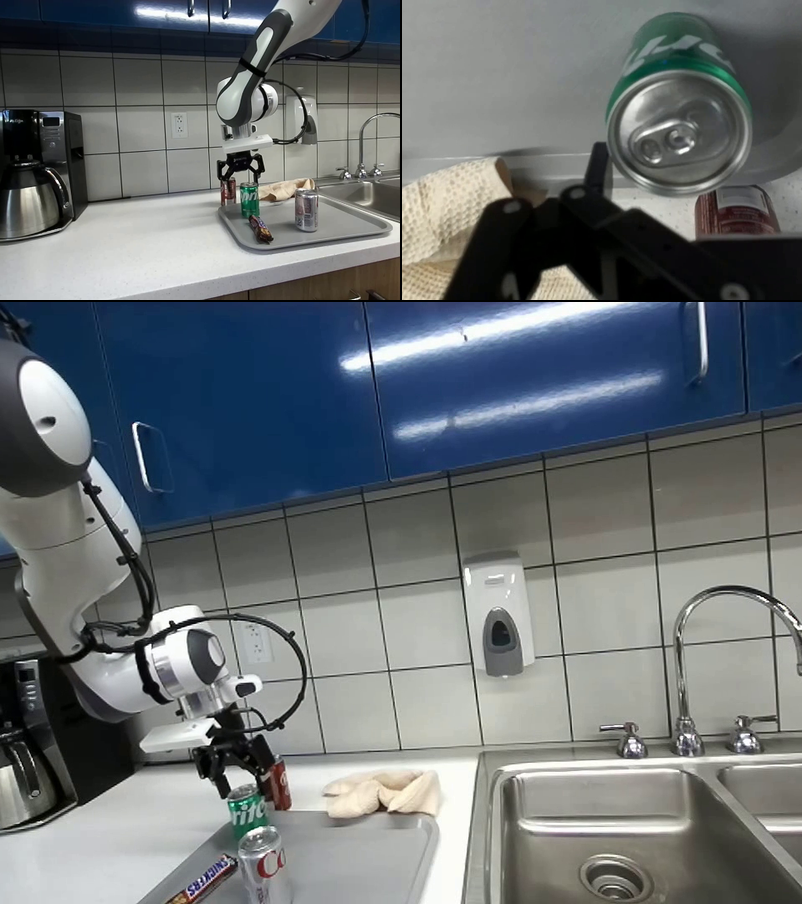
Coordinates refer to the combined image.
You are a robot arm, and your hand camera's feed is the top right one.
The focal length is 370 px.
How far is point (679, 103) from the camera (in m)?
0.136
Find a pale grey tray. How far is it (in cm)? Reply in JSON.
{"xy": [466, 62], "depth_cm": 24.8}
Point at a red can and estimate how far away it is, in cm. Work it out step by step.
Position in the image: (737, 211)
Edge pixels: (694, 214), (772, 209)
Span in the image = √((772 - 694)² + (214 - 209)²) = 78 px
Physical span ≈ 5.3 cm
Depth = focal length · physical span / span in the image = 370 · 5.3 / 78 = 25.1 cm
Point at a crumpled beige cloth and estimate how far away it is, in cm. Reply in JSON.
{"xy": [436, 219], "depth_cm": 23.9}
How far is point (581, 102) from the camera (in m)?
0.253
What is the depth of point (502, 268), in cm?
8.2
